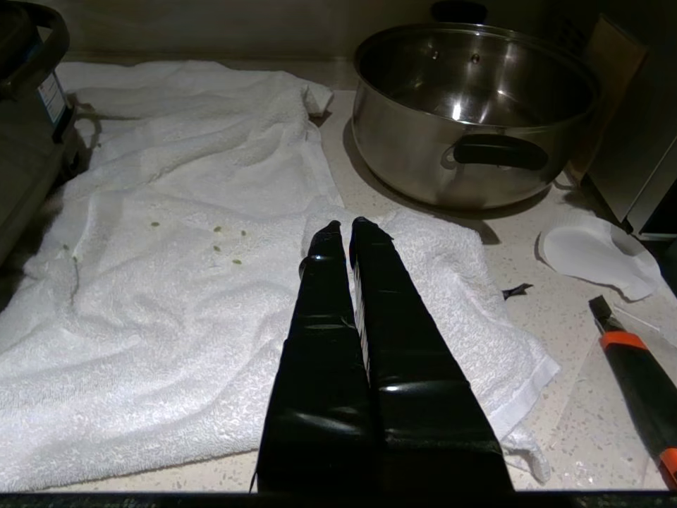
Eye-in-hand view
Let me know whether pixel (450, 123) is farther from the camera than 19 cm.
yes
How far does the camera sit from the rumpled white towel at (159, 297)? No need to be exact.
37 cm
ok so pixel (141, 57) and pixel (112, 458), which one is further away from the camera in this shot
pixel (141, 57)
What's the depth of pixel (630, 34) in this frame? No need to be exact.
46 cm
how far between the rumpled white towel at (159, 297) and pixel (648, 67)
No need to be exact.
49 cm
